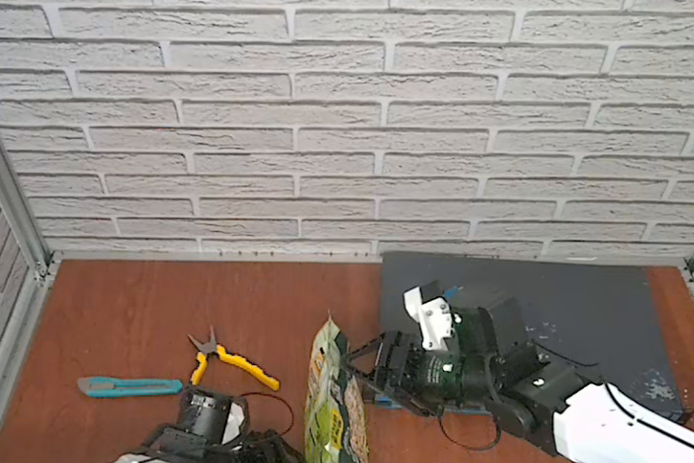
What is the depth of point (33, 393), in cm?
106.1
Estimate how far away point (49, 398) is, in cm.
105.7
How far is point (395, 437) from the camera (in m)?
1.009
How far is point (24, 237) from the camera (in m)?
1.196
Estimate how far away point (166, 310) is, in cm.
116.6
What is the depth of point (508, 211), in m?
1.200
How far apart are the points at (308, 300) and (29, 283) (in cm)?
51.7
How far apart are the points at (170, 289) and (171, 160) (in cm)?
22.1
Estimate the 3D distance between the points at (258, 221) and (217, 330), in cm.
21.8
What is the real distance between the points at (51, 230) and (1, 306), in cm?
16.6
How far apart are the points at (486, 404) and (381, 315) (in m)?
0.458
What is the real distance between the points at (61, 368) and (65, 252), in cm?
27.6
